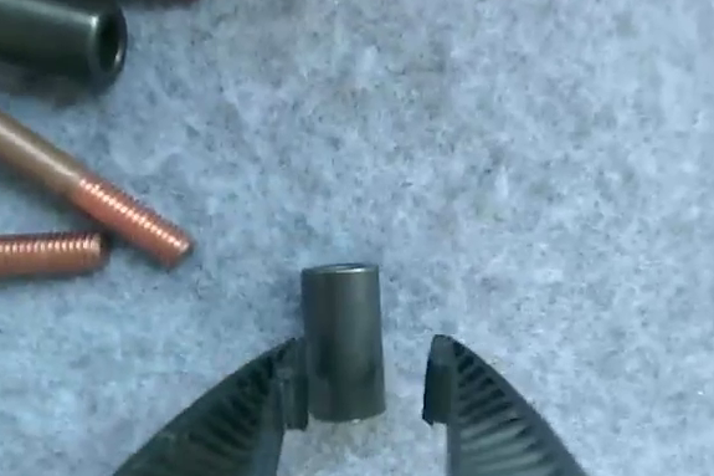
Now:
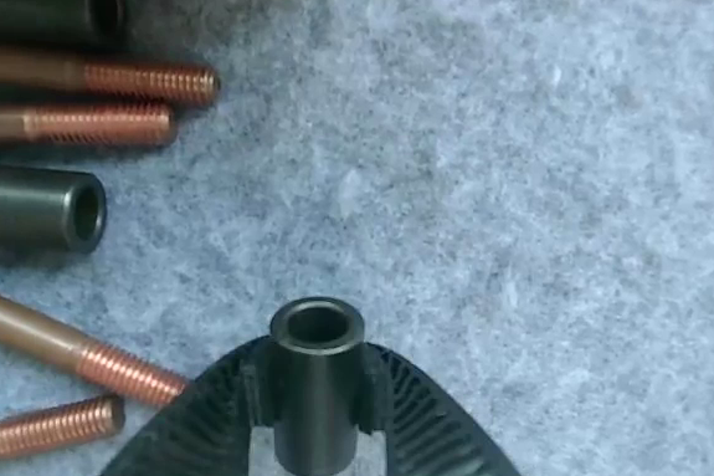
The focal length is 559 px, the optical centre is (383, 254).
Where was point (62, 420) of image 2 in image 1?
[48, 247]
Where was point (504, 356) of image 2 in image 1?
[487, 249]
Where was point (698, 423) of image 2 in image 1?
[653, 338]
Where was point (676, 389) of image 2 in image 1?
[637, 303]
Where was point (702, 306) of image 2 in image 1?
[669, 227]
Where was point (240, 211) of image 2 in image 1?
[257, 75]
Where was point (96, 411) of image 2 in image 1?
[84, 244]
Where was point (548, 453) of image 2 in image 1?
[515, 348]
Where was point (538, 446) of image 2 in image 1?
[506, 341]
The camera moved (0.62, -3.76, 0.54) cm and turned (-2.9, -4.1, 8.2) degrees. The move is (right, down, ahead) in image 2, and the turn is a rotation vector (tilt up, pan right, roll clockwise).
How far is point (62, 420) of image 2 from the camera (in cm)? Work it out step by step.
In image 1: (48, 247)
Lens distortion: small
Corrected for the turn = (48, 247) rotated by (2.9, 4.1, -8.2) degrees = (100, 263)
Disparity in y = 263 - 420 = -157 px
Pixels from centre = 263 - 254 = 9 px
Depth = (focal length * move down - pixels from centre * move ahead) / disparity = (559 * (-3.76) - 9 * 0.54) / (-157) = (-2101.84 - 4.86) / (-157) = -2106.7 / (-157) = 13.4 cm
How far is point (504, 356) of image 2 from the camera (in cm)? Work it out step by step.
In image 1: (487, 249)
Lens distortion: small
Corrected for the turn = (487, 249) rotated by (2.9, 4.1, -8.2) degrees = (525, 202)
Disparity in y = 202 - 356 = -154 px
Pixels from centre = 202 - 254 = -52 px
Depth = (focal length * move down - pixels from centre * move ahead) / disparity = (559 * (-3.76) - (-52) * 0.54) / (-154) = (-2101.84 - (-28.08)) / (-154) = -2073.76 / (-154) = 13.5 cm
